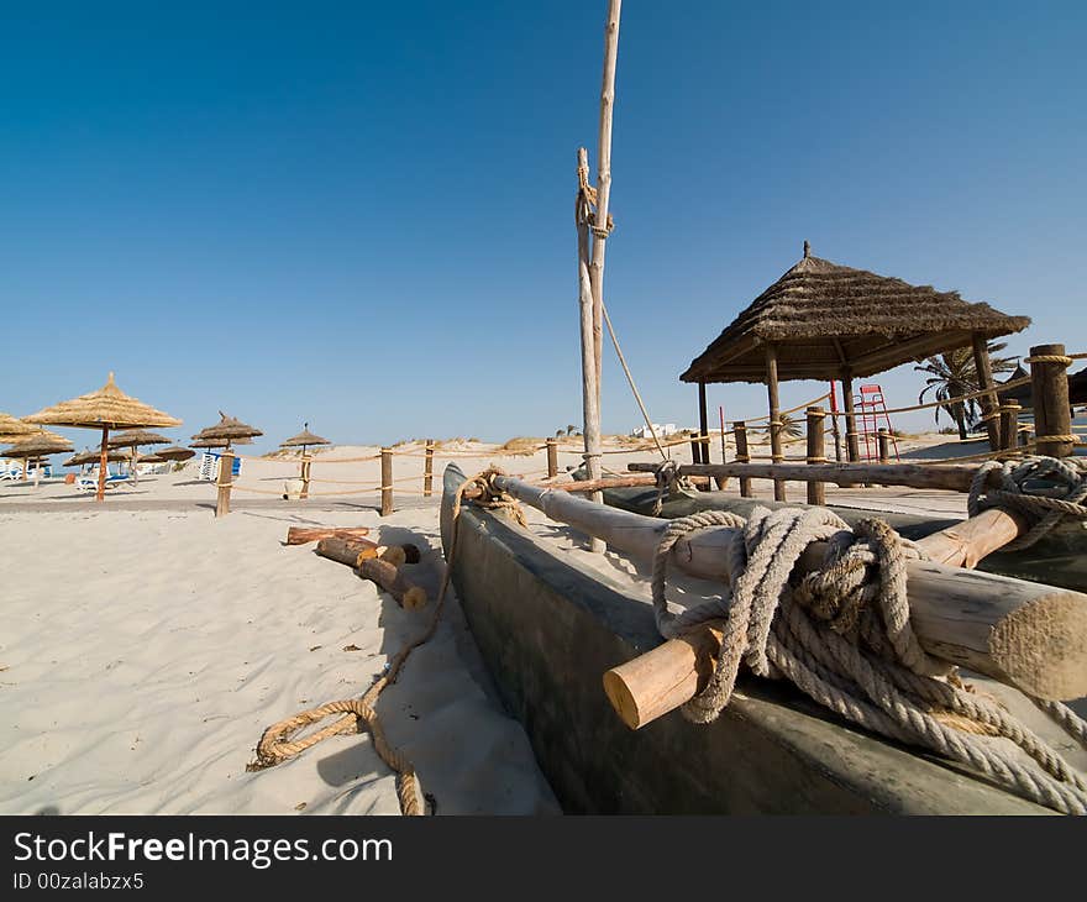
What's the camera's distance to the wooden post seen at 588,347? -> 3.66m
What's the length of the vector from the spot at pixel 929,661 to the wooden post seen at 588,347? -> 2.74m
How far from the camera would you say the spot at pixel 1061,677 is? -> 1.15m
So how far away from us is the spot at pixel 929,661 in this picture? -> 1.21m
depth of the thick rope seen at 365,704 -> 1.96m
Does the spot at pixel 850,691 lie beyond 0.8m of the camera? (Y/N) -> Y
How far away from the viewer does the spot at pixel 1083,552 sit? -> 1.99m
